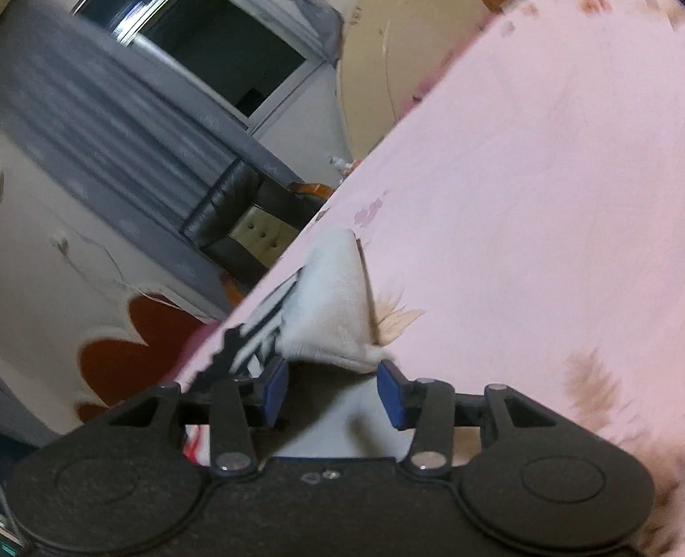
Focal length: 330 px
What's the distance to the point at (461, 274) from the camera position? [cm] 23.1
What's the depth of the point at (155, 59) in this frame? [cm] 117.9
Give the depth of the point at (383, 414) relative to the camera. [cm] 20.3
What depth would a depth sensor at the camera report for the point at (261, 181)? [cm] 142.3
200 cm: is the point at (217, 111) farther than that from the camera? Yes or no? No.
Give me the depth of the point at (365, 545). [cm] 3.9
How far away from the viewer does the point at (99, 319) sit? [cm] 161.7
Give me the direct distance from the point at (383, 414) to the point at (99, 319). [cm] 207.5
